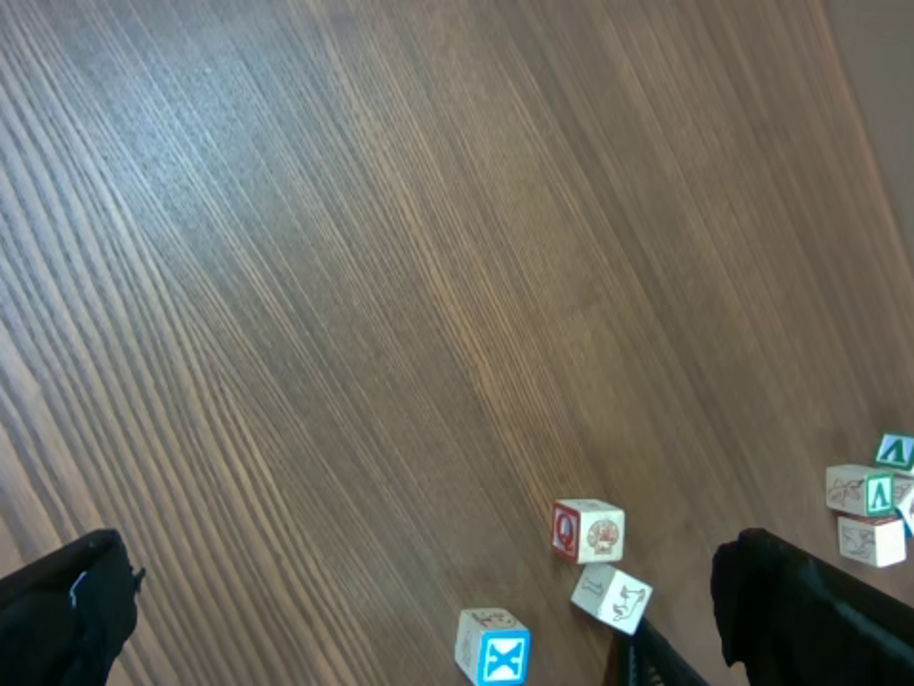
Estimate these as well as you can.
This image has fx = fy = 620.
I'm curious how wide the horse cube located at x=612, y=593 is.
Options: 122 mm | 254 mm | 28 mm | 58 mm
28 mm
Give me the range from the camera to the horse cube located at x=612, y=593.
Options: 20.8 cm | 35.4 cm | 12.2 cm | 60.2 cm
35.4 cm
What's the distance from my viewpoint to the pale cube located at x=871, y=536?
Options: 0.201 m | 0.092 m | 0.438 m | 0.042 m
0.438 m
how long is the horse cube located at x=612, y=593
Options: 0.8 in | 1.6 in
1.6 in
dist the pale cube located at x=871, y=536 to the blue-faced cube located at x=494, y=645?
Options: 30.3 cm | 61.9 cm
30.3 cm
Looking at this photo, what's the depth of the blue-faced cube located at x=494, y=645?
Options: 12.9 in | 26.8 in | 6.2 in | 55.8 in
12.9 in
